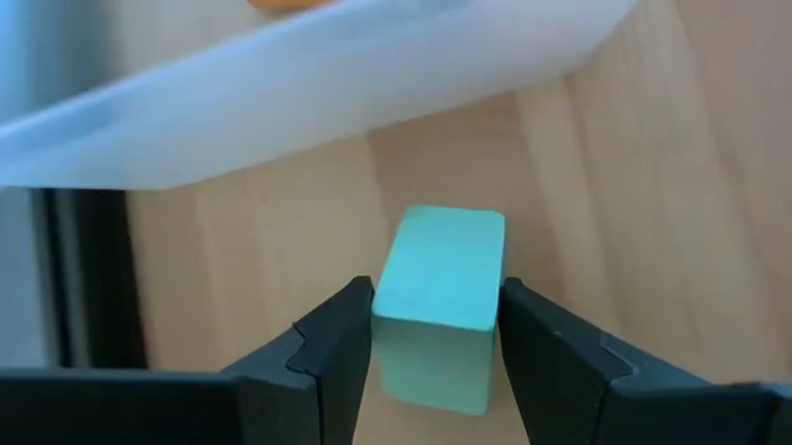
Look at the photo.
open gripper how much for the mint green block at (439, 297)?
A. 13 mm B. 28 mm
B.
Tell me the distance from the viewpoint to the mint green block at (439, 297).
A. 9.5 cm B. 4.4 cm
A.
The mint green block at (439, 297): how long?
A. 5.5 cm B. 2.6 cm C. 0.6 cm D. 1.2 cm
A.
